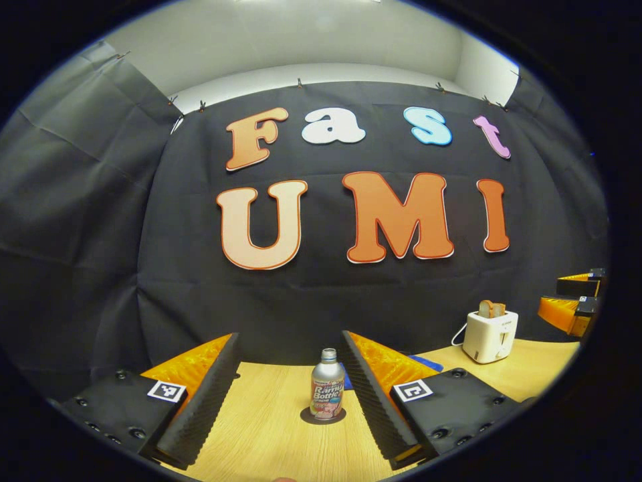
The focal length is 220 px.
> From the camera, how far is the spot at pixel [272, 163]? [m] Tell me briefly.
Maybe 0.582 m.
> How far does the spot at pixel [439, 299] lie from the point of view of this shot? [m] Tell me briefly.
I'd say 0.502 m.
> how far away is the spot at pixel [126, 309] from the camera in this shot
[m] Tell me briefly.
0.458 m, roughly.
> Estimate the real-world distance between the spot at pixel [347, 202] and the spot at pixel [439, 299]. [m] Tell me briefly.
Just about 0.389 m.
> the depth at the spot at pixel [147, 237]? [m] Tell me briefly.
I'd estimate 0.555 m.
